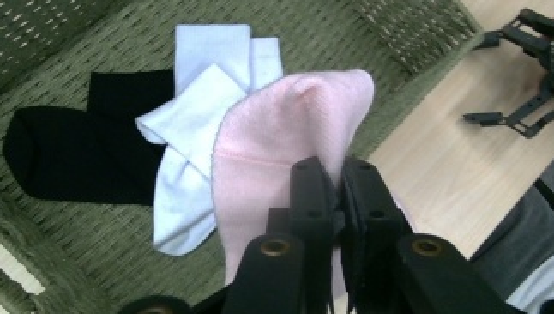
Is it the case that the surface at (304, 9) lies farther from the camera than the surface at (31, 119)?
Yes.
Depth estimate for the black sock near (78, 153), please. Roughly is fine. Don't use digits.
Thirty-three centimetres.
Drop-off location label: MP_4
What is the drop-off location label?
MP_4
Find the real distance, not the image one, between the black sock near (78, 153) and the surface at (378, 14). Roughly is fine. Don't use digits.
Thirty-one centimetres.
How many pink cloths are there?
One pink cloth
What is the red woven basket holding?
The basket is green, not red; it holds socks.
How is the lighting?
The scene is evenly lit and bright enough to see clearly.
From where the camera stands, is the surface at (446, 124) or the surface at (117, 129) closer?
The surface at (117, 129).
